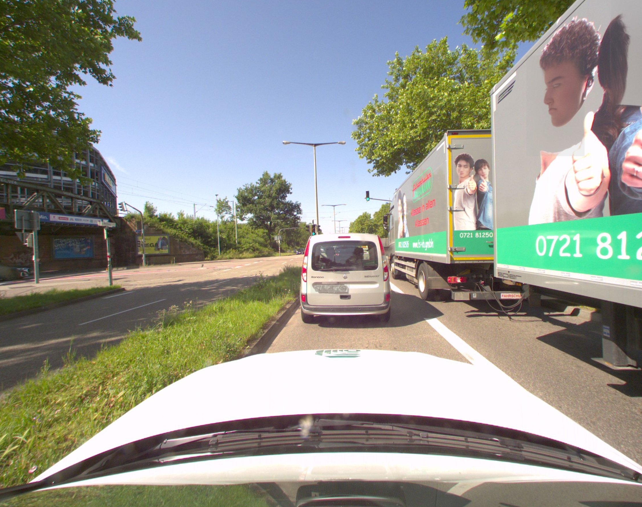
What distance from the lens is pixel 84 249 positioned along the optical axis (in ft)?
119

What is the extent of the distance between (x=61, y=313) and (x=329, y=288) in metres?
8.65

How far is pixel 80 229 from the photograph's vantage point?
37097mm

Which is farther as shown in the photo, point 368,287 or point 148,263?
point 148,263

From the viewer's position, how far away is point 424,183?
701cm

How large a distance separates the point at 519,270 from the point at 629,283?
1354 mm

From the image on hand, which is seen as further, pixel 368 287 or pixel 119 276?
pixel 119 276

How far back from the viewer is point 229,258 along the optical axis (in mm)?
45253

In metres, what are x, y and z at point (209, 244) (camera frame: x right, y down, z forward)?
(-17.78, -1.57, 45.77)

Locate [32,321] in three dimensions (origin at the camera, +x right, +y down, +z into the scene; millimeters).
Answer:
(-7466, 1734, 7690)

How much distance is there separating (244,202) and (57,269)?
40168 mm

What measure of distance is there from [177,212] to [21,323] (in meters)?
43.8

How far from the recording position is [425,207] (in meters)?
6.98

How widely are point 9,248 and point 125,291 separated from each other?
3266cm

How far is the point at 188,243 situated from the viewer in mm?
42137

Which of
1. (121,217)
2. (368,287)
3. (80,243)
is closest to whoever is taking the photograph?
(368,287)

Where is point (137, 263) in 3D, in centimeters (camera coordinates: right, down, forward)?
(-2462, 122, 3904)

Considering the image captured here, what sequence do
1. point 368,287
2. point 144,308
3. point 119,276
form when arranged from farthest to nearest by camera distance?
1. point 119,276
2. point 144,308
3. point 368,287

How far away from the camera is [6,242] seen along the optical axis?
3318 centimetres

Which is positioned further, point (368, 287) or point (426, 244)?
point (426, 244)

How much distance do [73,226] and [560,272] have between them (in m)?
43.1

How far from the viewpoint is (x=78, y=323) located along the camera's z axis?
7091 millimetres

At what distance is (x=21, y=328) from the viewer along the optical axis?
7082 millimetres
